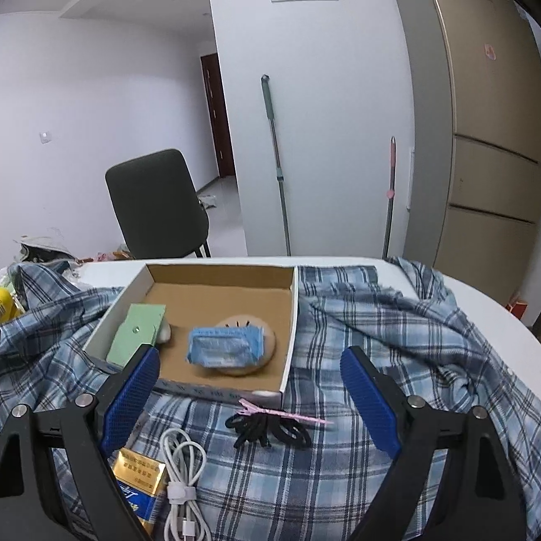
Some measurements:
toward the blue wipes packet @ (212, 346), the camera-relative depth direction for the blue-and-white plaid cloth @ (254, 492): farther
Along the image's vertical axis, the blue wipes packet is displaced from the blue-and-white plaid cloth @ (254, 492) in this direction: up.
